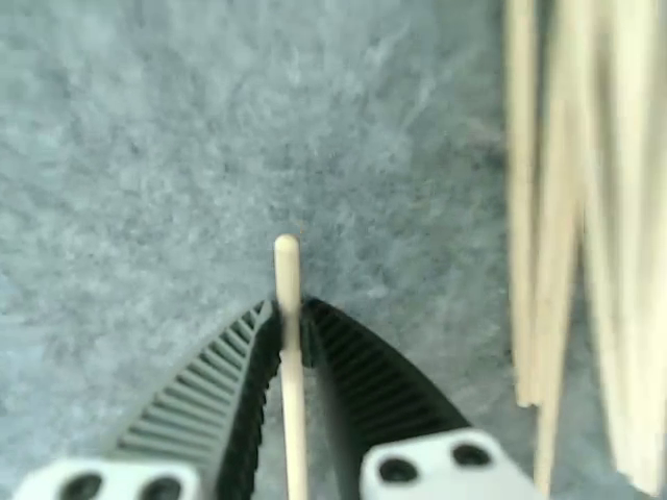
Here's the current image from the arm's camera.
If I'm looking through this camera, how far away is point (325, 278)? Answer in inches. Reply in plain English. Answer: Estimated at 5.7 inches.
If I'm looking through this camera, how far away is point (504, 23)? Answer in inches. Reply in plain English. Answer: Estimated at 4.7 inches.
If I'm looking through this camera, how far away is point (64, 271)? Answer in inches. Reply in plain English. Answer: Estimated at 5.6 inches.
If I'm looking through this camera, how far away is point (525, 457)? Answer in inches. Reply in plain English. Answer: Estimated at 7.0 inches.
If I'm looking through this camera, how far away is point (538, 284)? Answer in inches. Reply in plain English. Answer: Estimated at 5.8 inches.
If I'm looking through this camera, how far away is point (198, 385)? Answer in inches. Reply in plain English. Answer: Estimated at 3.7 inches.
